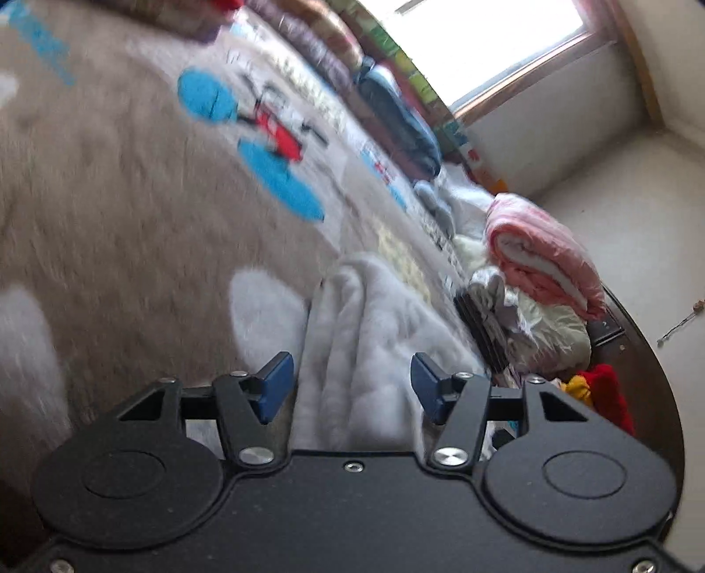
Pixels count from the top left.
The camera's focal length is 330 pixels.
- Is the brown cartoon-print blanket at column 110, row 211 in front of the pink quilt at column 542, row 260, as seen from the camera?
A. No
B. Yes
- B.
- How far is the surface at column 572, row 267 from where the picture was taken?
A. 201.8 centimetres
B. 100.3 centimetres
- B.
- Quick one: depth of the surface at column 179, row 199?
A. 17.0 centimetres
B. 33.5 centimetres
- A.
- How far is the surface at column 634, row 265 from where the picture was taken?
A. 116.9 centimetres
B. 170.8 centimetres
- A.
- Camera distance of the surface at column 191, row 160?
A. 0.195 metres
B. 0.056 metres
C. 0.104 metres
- A.
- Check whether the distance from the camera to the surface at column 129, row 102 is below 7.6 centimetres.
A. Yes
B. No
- B.
